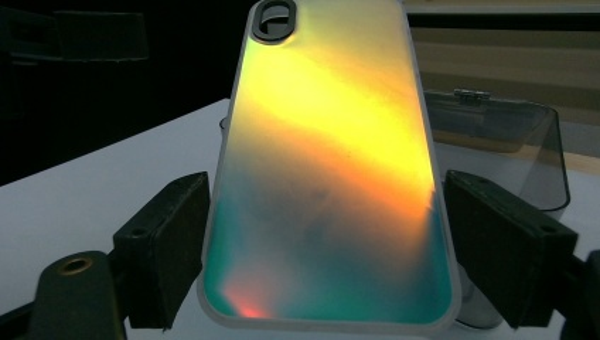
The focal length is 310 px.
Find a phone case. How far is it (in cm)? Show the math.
Pixel: (333, 162)
Opposite edges: (218, 163), (435, 163)
Size in the image = 435 − 218 = 217 px
Actual size ≈ 7.0 cm
Depth = focal length × actual size ÷ size in the image = 310 × 7.0 ÷ 217 = 10.0 cm
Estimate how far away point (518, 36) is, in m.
1.09
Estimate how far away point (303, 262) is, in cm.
8.6
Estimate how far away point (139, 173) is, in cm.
37.9
